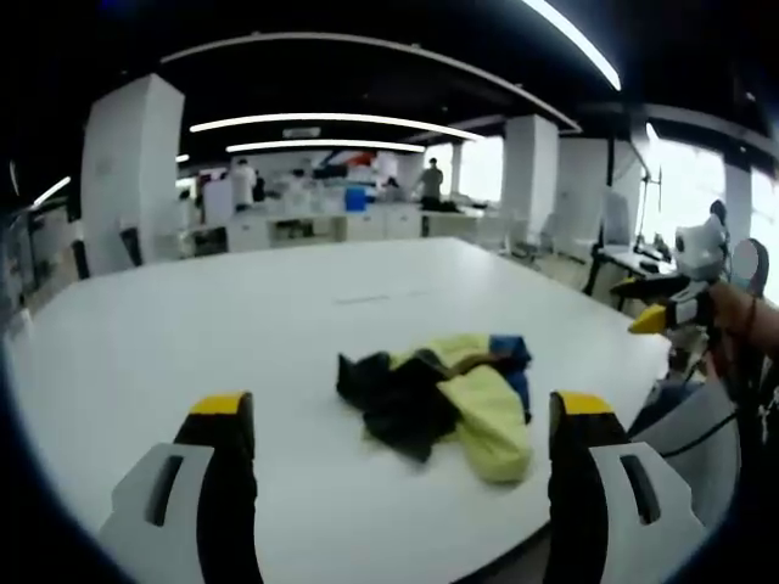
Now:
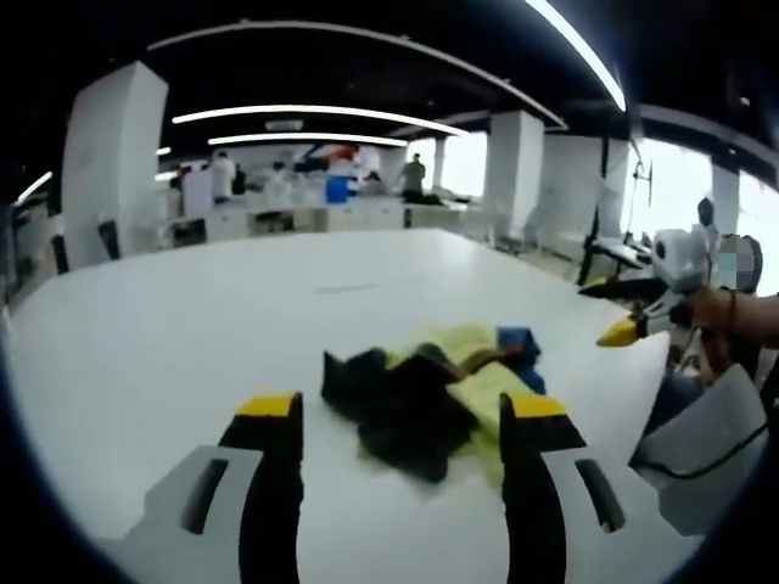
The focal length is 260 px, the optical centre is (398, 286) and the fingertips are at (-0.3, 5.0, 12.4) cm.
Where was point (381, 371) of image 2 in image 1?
[385, 371]
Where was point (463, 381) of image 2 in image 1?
[452, 380]
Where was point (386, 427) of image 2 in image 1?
[386, 416]
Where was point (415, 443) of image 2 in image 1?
[409, 429]
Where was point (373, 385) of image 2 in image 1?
[377, 382]
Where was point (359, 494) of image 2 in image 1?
[360, 472]
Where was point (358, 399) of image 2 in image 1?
[364, 393]
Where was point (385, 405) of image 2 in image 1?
[386, 398]
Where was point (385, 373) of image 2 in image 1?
[388, 373]
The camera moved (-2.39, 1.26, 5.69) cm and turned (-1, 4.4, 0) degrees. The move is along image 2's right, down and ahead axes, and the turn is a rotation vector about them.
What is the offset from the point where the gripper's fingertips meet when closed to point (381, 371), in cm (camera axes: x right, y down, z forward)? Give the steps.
Match in image 1: (385, 371)
Lens distortion: small
With the camera's turn undone = (385, 371) rotated by (1, -4.4, 0) degrees = (365, 367)
Shift in x = 365 - 381 = -16 px
Pixels from centre = 365 - 398 = -33 px
Depth = (focal length * move right - pixels from centre * move ahead) / shift = (260 * (-2.39) - (-33) * 5.69) / (-16) = (-621.4 - (-187.77)) / (-16) = -433.63 / (-16) = 27.1 cm
Right of the camera: about -1.9 cm
Down from the camera: about 9.3 cm
From the fingertips = (right, down, depth) - fingertips = (-1.9, 9.3, 27.1) - (-0.3, 5.0, 12.4) = (-1.6, 4.3, 14.7) cm
Between the fingers? no
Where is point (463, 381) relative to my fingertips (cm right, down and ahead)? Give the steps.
Match in image 1: (452, 380)
Lens distortion: small
With the camera's turn undone = (452, 380) rotated by (1, -4.4, 0) degrees = (431, 374)
Shift in x = 431 - 463 = -32 px
Pixels from centre = 431 - 398 = 33 px
Depth = (focal length * move right - pixels from centre * move ahead) / shift = (260 * (-2.39) - 33 * 5.69) / (-32) = (-621.4 - 187.77) / (-32) = -809.17 / (-32) = 25.3 cm
Right of the camera: about 6.7 cm
Down from the camera: about 9.9 cm
From the fingertips = (right, down, depth) - fingertips = (6.7, 9.9, 25.3) - (-0.3, 5.0, 12.4) = (7.0, 4.9, 12.9) cm
Between the fingers? no
